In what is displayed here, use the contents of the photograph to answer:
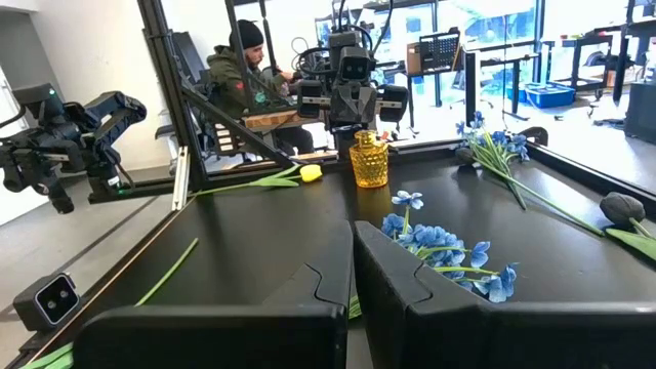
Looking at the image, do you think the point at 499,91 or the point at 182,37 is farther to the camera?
the point at 499,91

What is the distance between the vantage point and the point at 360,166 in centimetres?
63.0

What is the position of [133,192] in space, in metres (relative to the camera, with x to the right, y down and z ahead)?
(-0.443, 0.025, 0.763)

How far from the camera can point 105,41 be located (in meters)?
4.00

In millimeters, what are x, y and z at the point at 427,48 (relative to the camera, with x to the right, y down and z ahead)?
(1158, -1510, 3776)

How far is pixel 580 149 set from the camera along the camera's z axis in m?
2.97

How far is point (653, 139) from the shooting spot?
111.21 inches

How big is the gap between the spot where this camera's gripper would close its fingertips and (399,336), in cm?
4.7

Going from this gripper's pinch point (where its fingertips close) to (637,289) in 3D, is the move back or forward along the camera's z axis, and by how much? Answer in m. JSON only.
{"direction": "forward", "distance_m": 0.193}

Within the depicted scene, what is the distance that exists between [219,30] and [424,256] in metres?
4.62

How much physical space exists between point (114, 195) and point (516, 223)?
2.622ft

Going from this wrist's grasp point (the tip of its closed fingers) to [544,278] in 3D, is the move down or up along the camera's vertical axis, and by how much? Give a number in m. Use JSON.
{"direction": "down", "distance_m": 0.080}

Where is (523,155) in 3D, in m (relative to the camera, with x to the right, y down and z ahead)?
(0.382, -0.050, 0.641)

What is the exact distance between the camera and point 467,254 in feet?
1.27

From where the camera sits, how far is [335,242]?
8.7 cm

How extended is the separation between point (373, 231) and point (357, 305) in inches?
9.79

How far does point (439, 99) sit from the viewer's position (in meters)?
4.96

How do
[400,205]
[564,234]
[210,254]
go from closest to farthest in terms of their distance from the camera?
[564,234]
[210,254]
[400,205]

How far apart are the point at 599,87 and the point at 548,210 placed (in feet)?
18.20

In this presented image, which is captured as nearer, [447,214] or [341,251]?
[341,251]

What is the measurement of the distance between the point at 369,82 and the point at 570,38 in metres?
5.14

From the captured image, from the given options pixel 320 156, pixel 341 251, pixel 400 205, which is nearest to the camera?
pixel 341 251

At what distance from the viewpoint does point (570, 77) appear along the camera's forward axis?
15.294 feet

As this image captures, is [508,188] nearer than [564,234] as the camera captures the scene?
No

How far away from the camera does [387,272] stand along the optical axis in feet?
0.23

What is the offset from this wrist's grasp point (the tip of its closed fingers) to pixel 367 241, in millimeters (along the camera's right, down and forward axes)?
(0, -3, -21)

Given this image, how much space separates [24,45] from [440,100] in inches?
211.45
